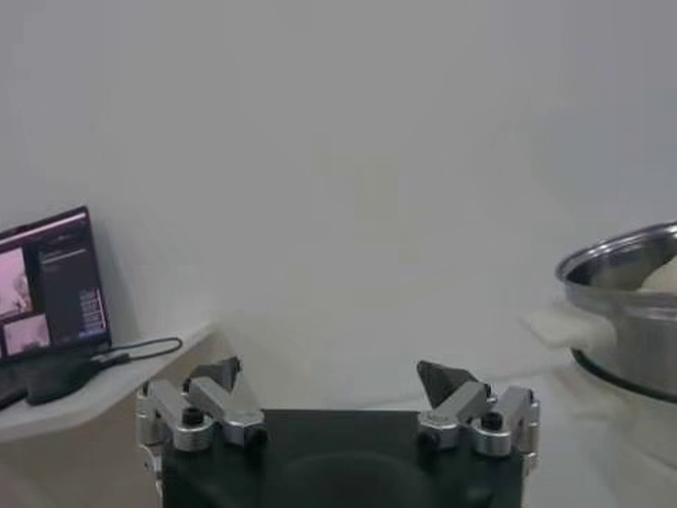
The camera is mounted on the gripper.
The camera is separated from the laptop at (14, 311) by 31.6 in.
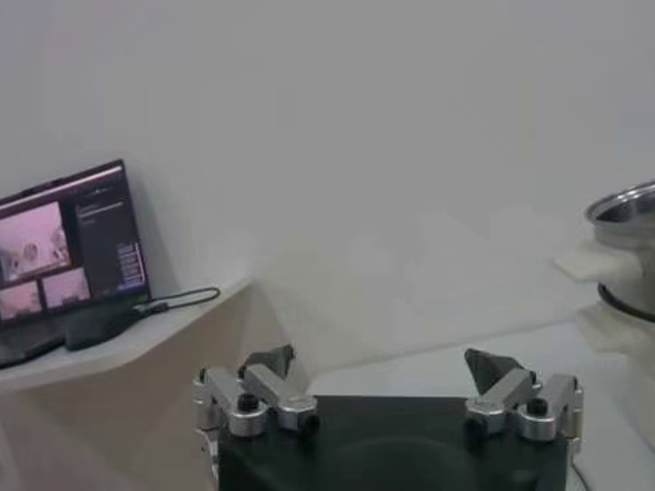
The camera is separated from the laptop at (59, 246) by 33.8 in.
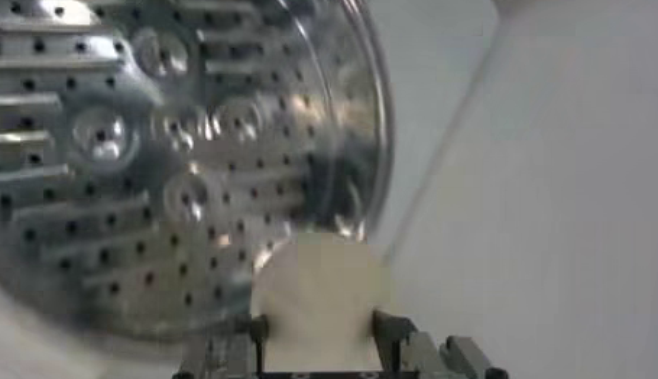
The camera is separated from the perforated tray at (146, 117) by 12.9 in.
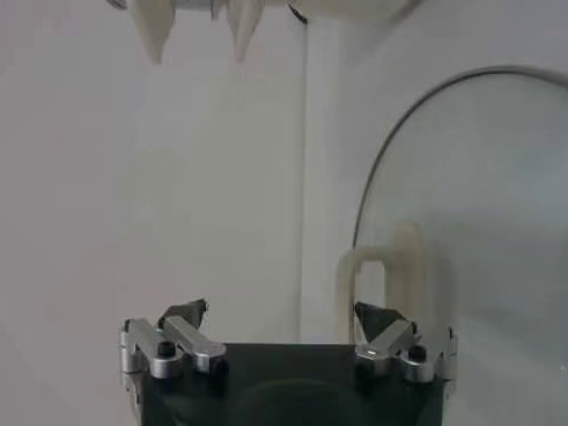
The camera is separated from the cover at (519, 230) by 7.8 in.
